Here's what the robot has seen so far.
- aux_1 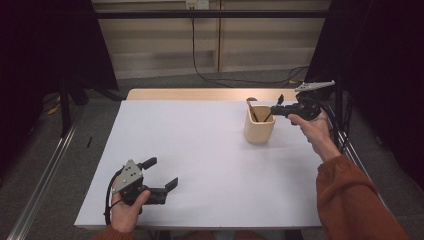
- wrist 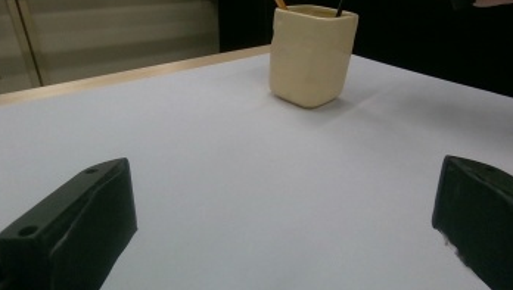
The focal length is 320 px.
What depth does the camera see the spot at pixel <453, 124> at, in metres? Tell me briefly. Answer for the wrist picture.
It's 0.399 meters away.
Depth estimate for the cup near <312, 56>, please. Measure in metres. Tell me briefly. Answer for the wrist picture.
Depth: 0.365 meters.
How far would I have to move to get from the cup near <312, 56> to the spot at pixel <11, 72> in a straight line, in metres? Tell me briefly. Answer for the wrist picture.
They're about 1.325 meters apart.
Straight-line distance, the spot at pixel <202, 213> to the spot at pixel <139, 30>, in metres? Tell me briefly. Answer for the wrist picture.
About 1.506 meters.
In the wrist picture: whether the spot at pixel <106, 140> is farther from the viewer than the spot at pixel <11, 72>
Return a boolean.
false
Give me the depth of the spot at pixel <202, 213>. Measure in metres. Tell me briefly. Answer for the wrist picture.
The spot at pixel <202, 213> sits about 0.231 meters away.
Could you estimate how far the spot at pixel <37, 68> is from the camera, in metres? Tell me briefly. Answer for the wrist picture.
That's 1.269 meters.
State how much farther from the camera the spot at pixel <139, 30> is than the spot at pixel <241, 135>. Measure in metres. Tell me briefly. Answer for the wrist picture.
Something like 1.179 meters.
